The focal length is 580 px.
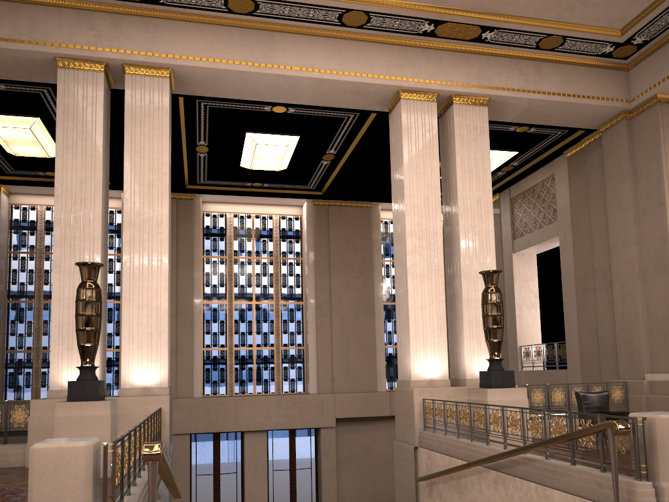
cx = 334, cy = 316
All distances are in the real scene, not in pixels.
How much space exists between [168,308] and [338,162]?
688 cm

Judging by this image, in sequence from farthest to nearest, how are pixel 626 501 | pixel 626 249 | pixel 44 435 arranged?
pixel 626 249 → pixel 44 435 → pixel 626 501

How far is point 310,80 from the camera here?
10074mm

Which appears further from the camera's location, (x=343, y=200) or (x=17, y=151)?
(x=343, y=200)

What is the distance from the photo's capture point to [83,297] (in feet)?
24.9

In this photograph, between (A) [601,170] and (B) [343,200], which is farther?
(B) [343,200]

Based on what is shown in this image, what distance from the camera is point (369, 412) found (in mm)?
16297

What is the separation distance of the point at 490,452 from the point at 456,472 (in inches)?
39.4

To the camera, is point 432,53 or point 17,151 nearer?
point 432,53

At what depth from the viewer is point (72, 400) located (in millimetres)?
7369

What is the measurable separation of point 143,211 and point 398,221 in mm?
4478

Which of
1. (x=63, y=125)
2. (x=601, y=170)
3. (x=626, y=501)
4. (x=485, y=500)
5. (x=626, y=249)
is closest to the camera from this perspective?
(x=626, y=501)

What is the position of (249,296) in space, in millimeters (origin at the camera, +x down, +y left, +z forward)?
(-606, 2480, 16870)

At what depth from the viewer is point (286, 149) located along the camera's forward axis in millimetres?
12987

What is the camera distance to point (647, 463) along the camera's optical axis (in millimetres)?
4877

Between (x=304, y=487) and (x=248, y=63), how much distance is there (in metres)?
11.2

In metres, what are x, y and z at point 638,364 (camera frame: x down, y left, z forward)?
(0.92, -5.92, 11.20)

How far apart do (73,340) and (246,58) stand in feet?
17.8

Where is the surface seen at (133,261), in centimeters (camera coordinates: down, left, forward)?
(-88, 319, 915)

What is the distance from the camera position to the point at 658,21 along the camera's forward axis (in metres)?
10.1

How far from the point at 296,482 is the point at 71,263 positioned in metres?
9.49

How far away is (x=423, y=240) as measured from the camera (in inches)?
406

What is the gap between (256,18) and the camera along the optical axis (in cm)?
972
